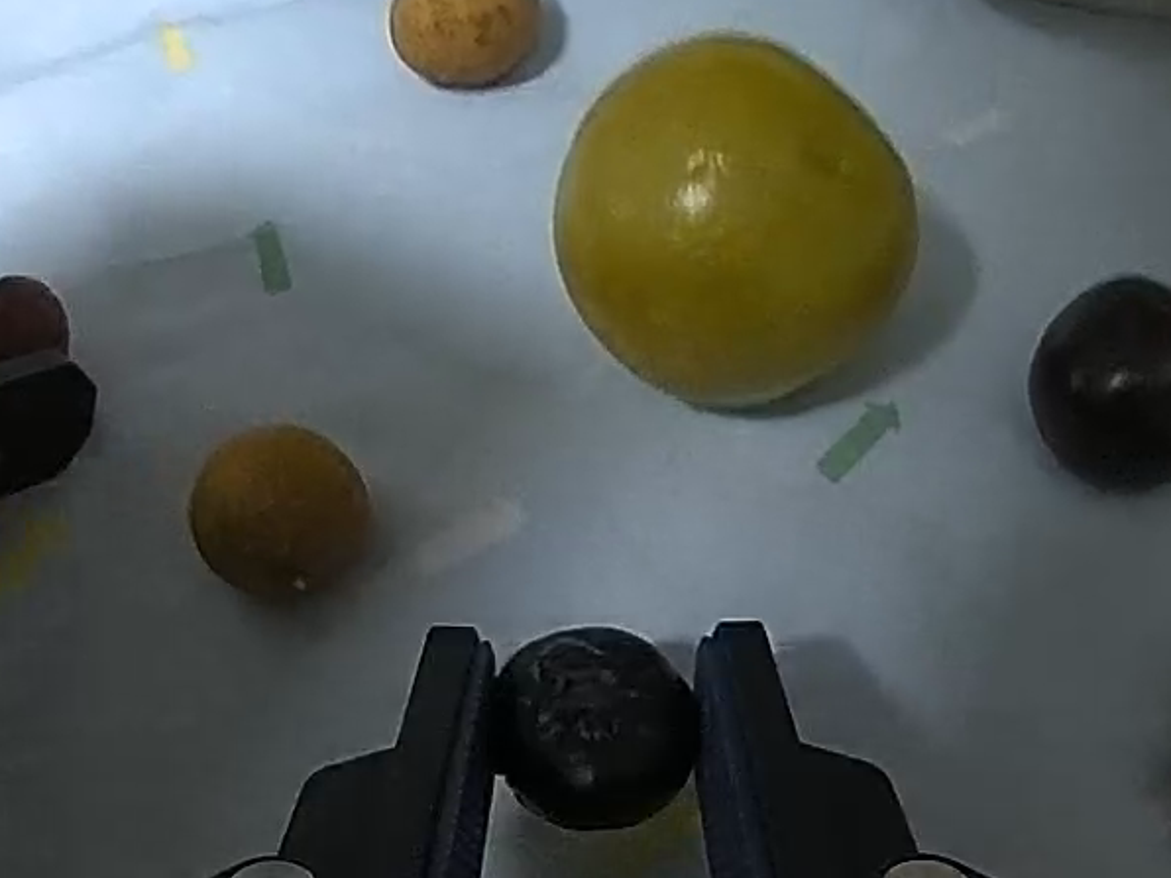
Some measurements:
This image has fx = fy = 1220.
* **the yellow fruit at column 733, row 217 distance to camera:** 14 centimetres
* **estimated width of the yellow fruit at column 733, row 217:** 5 centimetres
